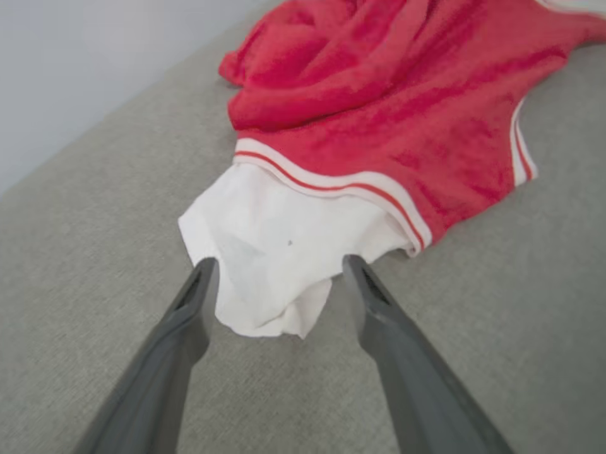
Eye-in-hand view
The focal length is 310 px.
Relative to point [160, 344], how far back does point [520, 328] sit?

around 10.7 centimeters

does point [381, 202] exceed 8 centimeters in distance from the camera
Answer yes or no.

yes

Tell me the distance from the camera to point [588, 143].

around 23.0 centimeters

Let me know the depth of point [533, 77].

around 22.9 centimeters

Is point [531, 419] less than 10 centimeters away from where the picture was taken? Answer yes or no.

no

From where this photo was taken, how far away is point [260, 86]?

around 24.0 centimeters

How far is point [520, 328] to point [533, 77]?

around 18.1 centimeters

How distant is point [160, 344] from point [588, 143]?

around 30.2 centimeters

